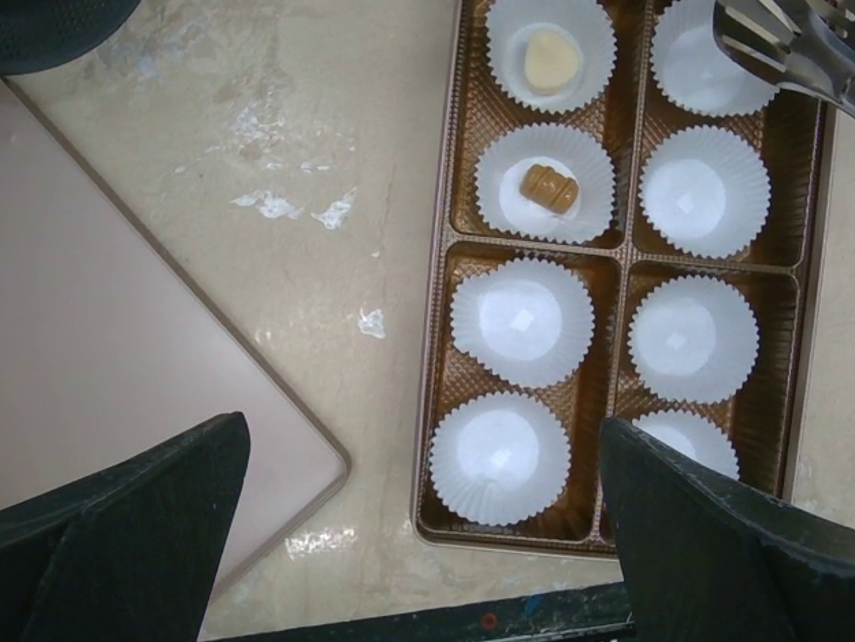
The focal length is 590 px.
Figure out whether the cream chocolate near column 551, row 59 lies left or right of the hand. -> That's right.
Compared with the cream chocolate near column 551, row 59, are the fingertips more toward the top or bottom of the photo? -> The fingertips are closer to the bottom edge than the cream chocolate near column 551, row 59.
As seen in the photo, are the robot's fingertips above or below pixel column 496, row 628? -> In the photo, the robot's fingertips are above pixel column 496, row 628.
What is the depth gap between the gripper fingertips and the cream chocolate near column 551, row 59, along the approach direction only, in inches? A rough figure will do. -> Something like 10 inches.
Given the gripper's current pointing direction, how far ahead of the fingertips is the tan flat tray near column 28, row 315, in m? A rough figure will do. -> 0.16 metres along the approach axis.
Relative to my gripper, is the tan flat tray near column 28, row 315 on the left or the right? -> Easy: left.
